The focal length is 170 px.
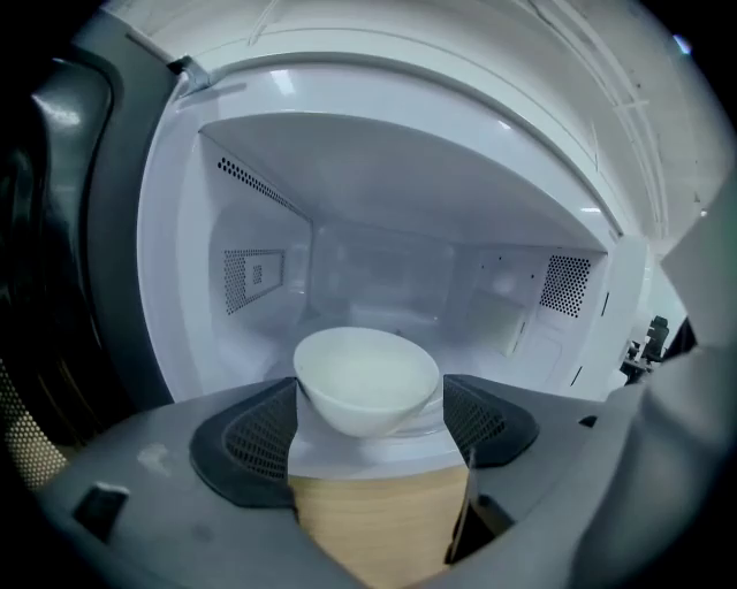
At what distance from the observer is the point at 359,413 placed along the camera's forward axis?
0.203ft

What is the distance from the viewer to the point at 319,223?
0.295 metres

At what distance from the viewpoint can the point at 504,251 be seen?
206mm

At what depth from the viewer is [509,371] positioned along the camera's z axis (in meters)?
0.178

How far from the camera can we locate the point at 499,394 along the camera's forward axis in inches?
2.04

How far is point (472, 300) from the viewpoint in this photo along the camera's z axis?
10.52 inches

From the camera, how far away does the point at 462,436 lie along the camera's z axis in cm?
6.2

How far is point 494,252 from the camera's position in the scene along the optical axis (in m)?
0.226

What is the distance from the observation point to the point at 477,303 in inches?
10.07
